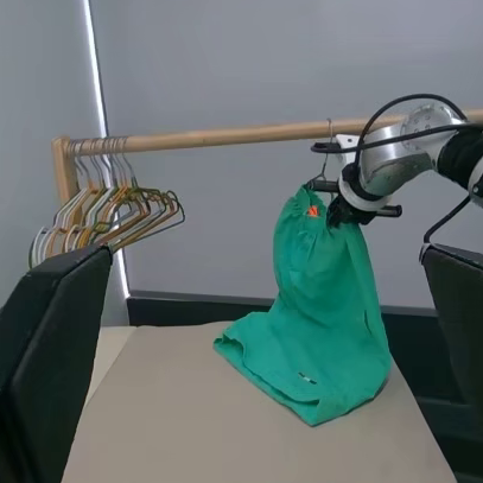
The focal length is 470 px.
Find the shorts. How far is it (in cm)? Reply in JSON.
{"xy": [323, 306], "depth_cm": 67.5}
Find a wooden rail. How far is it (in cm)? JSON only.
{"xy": [234, 137], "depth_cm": 74.6}
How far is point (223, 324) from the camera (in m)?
0.763
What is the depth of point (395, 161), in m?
0.488
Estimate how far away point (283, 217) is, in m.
0.708
